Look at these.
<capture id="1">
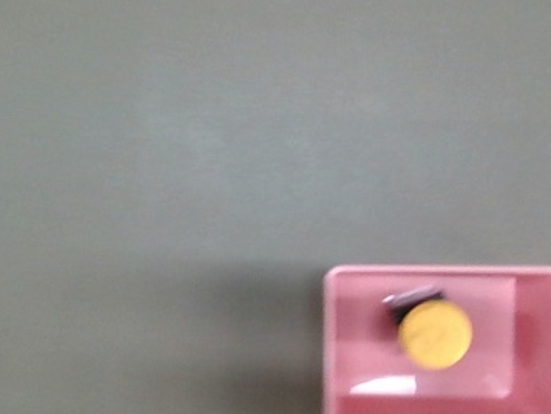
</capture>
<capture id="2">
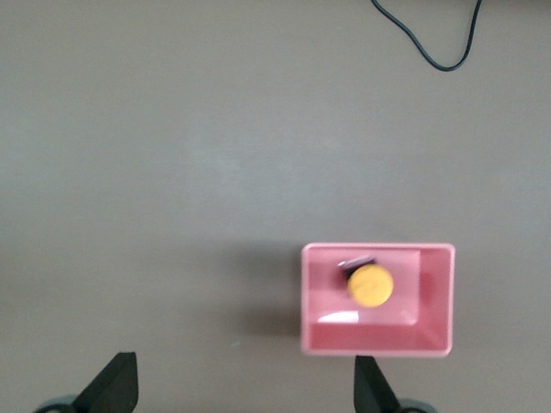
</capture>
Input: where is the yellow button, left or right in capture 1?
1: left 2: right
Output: 2
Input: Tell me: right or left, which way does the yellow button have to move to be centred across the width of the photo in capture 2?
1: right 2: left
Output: 2
